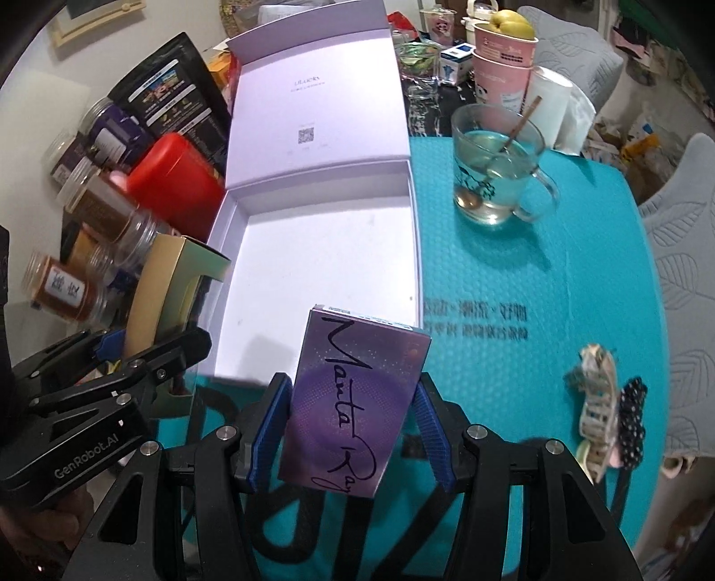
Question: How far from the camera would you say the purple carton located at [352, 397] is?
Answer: 4.1 inches

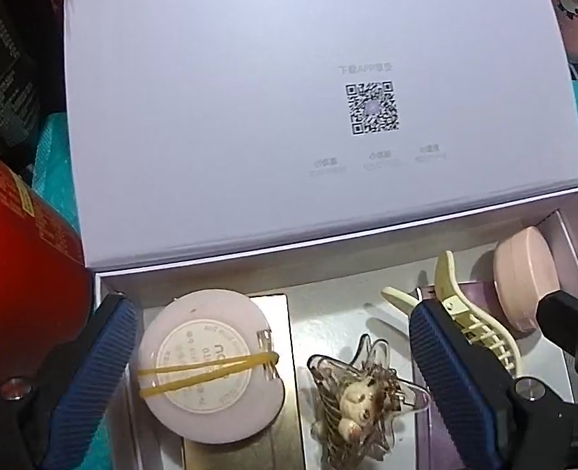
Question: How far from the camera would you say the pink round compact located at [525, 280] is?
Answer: 6.6 inches

